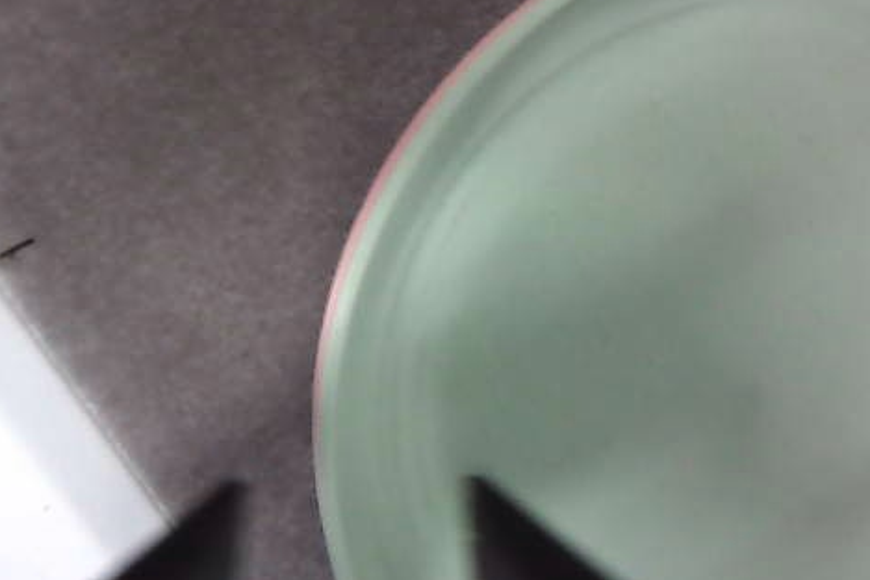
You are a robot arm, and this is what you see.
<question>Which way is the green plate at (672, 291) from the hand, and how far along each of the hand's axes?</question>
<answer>Right by 0.074 metres, then up by 0.004 metres, then forward by 0.081 metres</answer>
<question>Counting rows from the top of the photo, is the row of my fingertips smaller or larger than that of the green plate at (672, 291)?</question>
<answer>Larger</answer>
